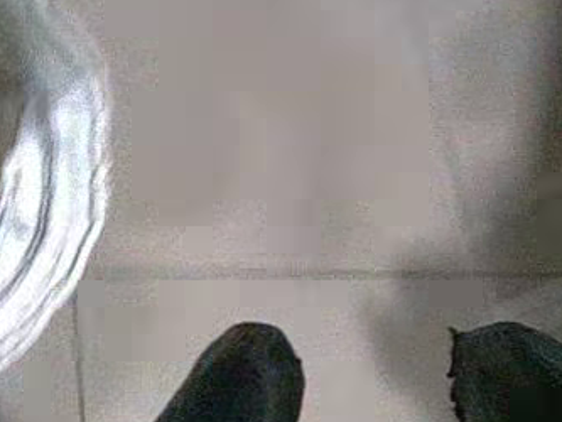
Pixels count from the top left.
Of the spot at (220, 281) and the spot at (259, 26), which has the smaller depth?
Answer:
The spot at (220, 281).
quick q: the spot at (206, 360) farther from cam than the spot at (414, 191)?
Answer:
No.
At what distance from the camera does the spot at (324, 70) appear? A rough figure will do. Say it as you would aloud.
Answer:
Nine hundred fifty-three millimetres.
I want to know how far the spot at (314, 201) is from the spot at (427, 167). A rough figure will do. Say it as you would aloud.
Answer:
One hundred ninety-nine millimetres.
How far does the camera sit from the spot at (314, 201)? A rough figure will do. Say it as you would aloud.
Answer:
Eight hundred sixty-seven millimetres.
